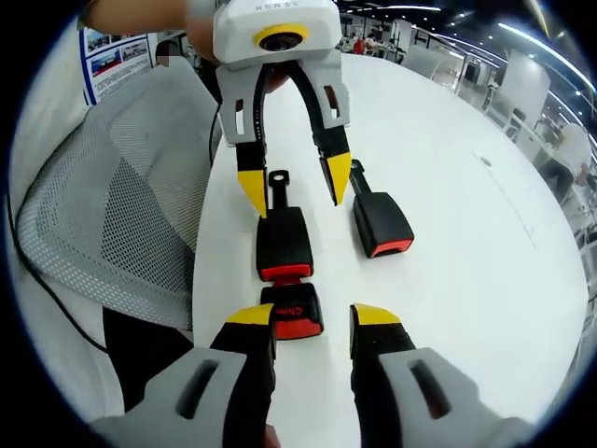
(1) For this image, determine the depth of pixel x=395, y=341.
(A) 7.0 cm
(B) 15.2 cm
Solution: (A)
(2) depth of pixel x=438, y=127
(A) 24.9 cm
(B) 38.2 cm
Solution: (B)
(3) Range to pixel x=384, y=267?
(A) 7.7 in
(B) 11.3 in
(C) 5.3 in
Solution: (A)
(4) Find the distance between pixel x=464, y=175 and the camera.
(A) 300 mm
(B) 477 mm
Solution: (A)
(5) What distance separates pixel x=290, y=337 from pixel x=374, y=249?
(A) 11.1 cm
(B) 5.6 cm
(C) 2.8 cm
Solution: (A)
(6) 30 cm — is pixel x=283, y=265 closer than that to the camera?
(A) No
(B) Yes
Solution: (B)
